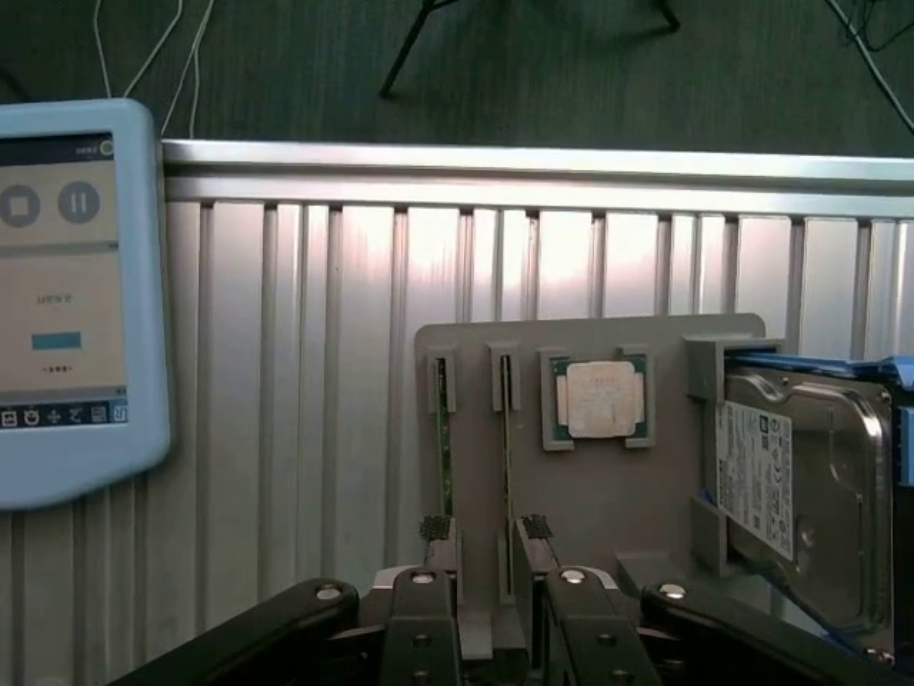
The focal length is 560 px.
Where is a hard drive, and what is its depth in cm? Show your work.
Pixel: (804, 439)
Endpoints: (802, 606), (804, 373)
Size in pixels = √((804 - 802)² + (606 - 373)²) = 233 px
True size ≈ 9.7 cm
Distance from the camera = focal length · true size / size in pixels = 560 · 9.7 / 233 = 23.3 cm
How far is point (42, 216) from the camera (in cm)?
31.7
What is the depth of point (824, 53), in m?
1.131
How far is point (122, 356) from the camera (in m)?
0.315
